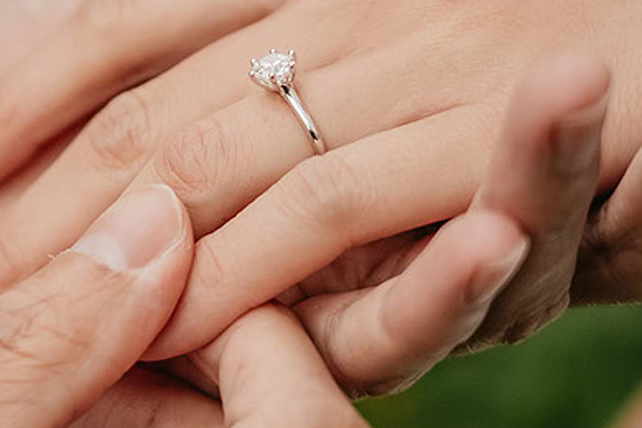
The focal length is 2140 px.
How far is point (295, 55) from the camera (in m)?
0.360
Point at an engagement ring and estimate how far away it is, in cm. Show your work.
Pixel: (283, 84)
Edge pixels: (264, 55), (325, 150)
Size in pixels = sqrt((325 - 264)**2 + (150 - 55)**2) = 113 px
Real size ~ 1.9 cm
Depth = focal length * real size / size in pixels = 2140 * 1.9 / 113 = 36.0 cm
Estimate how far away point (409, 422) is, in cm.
50.9
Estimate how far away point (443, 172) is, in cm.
33.3
